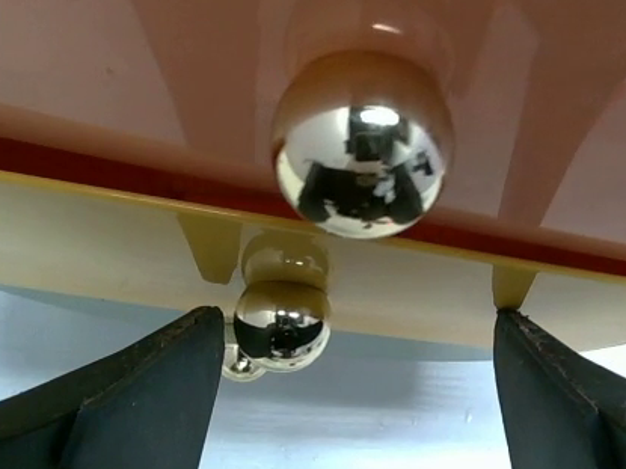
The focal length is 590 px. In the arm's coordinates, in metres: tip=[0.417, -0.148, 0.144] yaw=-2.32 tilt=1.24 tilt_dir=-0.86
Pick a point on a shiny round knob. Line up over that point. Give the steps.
Shiny round knob: at (362, 122)
Going straight down, the gripper lands at: (276, 384)
Error right in the picture ≈ -0.022 m (measured parallel to the ground, though from here the point appears right of the landing spot)
Error up in the picture ≈ 0.005 m
Picture right, in the arm's axes = (cos(yaw), sin(yaw)) = (cos(-2.32), sin(-2.32)) = (-0.681, -0.732)
Picture up, in the arm's axes = (-sin(yaw), cos(yaw)) = (0.732, -0.681)
Move = error right × picture right + error up × picture up = -0.022 × (-0.681, -0.732) + 0.005 × (0.732, -0.681) = (0.019, 0.013) m
New position = tip + move = (0.417, -0.148) + (0.019, 0.013) = (0.436, -0.135) m
Length of the move = √(0.019² + 0.013²) = 0.023 m
Lined up already (within 0.02 m)? 0.023 ≥ 0.02, so no
